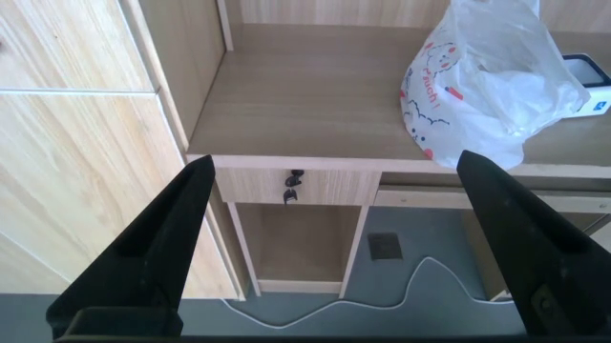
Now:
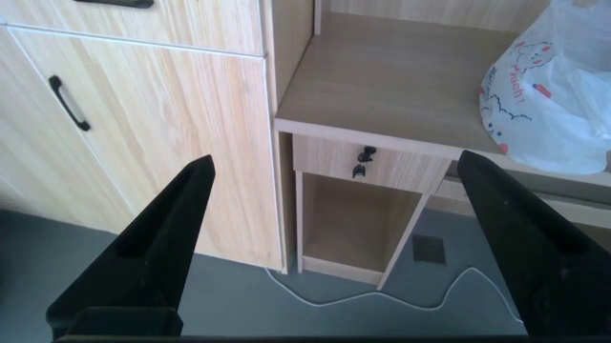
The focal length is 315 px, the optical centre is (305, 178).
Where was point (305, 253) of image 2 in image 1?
[259, 277]
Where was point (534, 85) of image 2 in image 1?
[446, 88]
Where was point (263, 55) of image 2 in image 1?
[155, 91]
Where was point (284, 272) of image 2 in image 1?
[242, 299]
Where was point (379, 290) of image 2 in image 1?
[341, 298]
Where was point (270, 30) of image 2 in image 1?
[156, 62]
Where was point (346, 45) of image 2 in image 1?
[261, 59]
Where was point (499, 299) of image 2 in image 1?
[456, 284]
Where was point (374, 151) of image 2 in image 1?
[302, 172]
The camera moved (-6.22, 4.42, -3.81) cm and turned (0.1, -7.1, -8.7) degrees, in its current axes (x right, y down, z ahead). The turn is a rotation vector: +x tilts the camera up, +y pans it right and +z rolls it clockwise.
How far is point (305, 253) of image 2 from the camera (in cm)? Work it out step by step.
In image 1: (259, 277)
Lens distortion: small
Corrected for the turn = (259, 277) rotated by (-0.1, 7.1, 8.7) degrees = (284, 271)
Disparity in x = 284 − 305 = -21 px
Pixels from centre = 284 − 305 = -21 px
Depth = (focal length × move right − pixels from centre × move ahead) ÷ disparity = (315 × (-6.22) − (-21) × (-3.81)) ÷ (-21) = (-1959.3 − 80.01) ÷ (-21) = -2039.31 ÷ (-21) = 97.1 cm
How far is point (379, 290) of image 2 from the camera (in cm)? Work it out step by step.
In image 1: (341, 298)
Lens distortion: small
Corrected for the turn = (341, 298) rotated by (-0.1, 7.1, 8.7) degrees = (362, 308)
Disparity in y = 308 − 290 = 18 px
Pixels from centre = 308 − 178 = 130 px
Depth = (focal length × move down − pixels from centre × move ahead) ÷ disparity = (315 × 4.42 − 130 × (-3.81)) ÷ 18 = (1392.3 − (-495.3)) ÷ 18 = 1887.6 ÷ 18 = 104.9 cm
